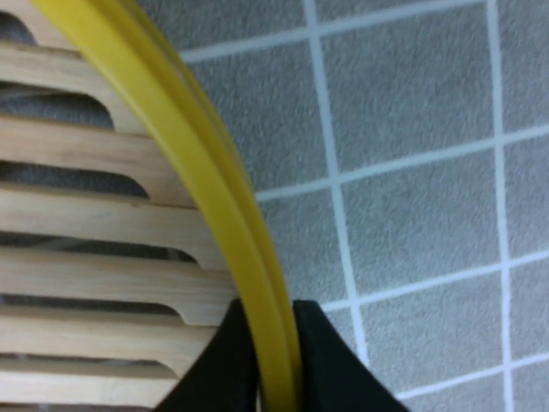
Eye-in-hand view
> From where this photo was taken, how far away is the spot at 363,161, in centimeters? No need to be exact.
14 centimeters
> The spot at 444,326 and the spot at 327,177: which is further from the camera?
the spot at 444,326
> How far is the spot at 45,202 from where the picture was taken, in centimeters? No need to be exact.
10 centimeters
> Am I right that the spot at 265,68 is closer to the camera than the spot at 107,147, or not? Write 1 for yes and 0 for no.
0
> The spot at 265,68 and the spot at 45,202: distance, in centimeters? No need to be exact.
6 centimeters
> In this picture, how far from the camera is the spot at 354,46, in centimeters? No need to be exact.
13 centimeters
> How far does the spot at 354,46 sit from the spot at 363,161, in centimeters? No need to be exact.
3 centimeters
